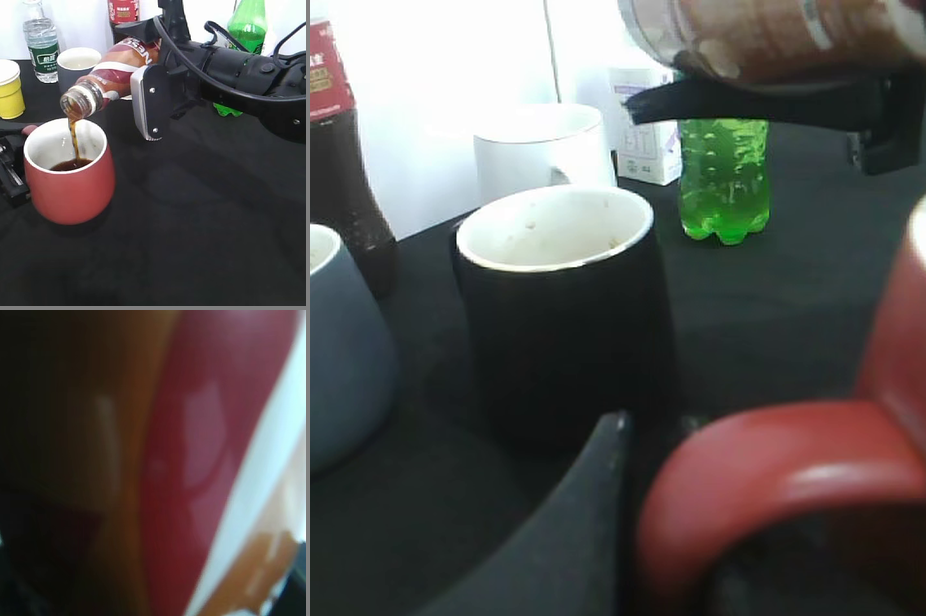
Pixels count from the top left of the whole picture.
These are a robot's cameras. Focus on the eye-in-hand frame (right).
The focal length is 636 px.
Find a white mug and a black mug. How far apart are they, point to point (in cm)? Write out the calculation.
White mug: at (543, 148), depth ~ 36.0 cm
Black mug: at (564, 325), depth ~ 23.2 cm
Offset in the image plane ~ 9.7 cm
Depth offset = 36.0 - 23.2 = 12.8 cm
Total distance = sqrt(offset in the image plane**2 + depth offset**2) = sqrt(9.7**2 + 12.8**2) = 16.1 cm
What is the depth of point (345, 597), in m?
0.207
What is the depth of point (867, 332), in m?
0.310
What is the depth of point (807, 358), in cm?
29.6
